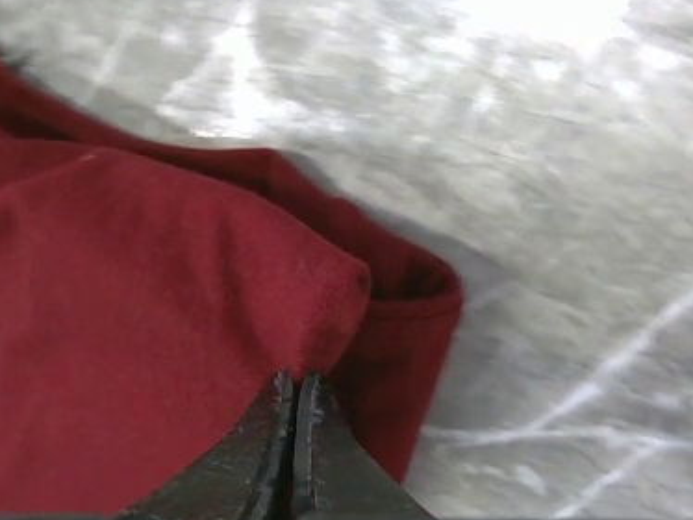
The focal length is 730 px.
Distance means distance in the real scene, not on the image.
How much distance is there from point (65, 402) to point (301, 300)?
0.119 m

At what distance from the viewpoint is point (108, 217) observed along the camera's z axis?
0.707 ft

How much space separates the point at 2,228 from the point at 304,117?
11.2 centimetres

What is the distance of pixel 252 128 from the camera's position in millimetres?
203

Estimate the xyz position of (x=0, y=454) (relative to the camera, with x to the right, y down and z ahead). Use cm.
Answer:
(-12.7, 7.2, 26.0)

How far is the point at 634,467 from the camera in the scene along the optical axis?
0.561 ft

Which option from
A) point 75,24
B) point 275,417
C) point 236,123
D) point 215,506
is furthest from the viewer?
point 75,24

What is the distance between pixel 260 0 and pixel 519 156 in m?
0.080

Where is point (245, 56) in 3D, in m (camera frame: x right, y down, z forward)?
(-0.027, -0.055, 0.199)

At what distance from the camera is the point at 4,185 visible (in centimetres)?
22.9

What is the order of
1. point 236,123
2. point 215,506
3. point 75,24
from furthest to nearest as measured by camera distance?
point 75,24 > point 236,123 > point 215,506

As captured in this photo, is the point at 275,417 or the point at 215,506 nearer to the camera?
the point at 215,506

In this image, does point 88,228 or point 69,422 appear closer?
point 88,228

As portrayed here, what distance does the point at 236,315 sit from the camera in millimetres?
199

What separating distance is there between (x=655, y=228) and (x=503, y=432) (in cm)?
6.3

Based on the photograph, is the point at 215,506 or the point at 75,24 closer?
the point at 215,506

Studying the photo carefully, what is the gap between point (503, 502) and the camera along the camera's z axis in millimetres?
190

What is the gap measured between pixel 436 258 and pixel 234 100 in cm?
7.3

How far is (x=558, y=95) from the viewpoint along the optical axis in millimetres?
163

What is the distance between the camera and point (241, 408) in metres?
0.207

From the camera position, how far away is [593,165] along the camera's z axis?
0.532 feet

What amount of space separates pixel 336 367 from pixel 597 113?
0.081 m

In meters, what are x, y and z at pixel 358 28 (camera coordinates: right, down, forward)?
(0.003, -0.057, 0.182)
